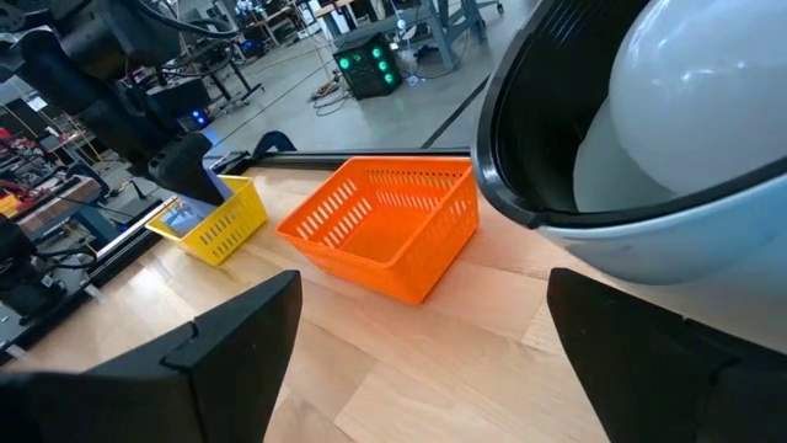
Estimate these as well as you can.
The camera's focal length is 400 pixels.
left or right from the jaws to the yellow tray at pixel [219, 234]: left
gripper advance to level with the orange tray at pixel [384, 227]: 9.9 inches
lateral correction for the orange tray at pixel [384, 227]: left
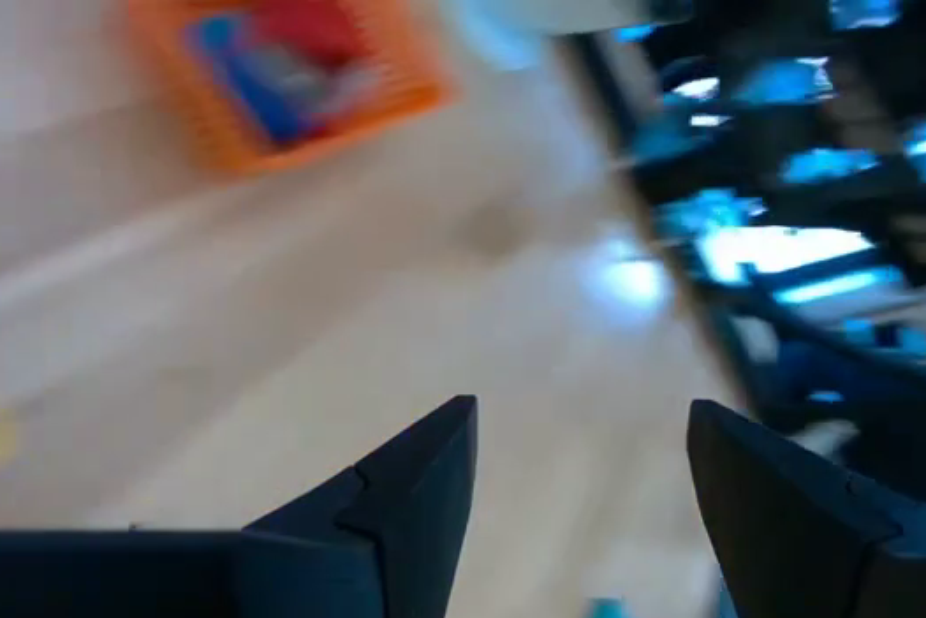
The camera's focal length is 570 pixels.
left or right from the jaws to the orange tray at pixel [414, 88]: left
gripper advance to level with the orange tray: 11.9 inches
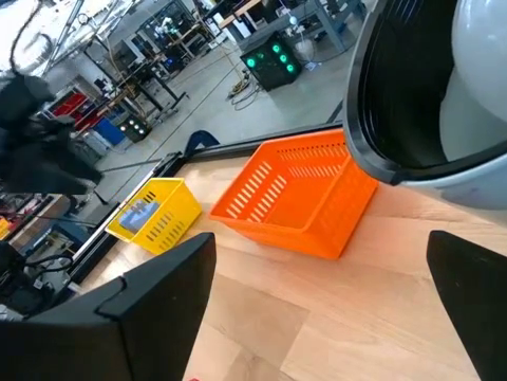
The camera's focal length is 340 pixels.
left or right from the jaws to the orange tray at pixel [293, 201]: left
gripper advance to level with the orange tray: 9.9 inches
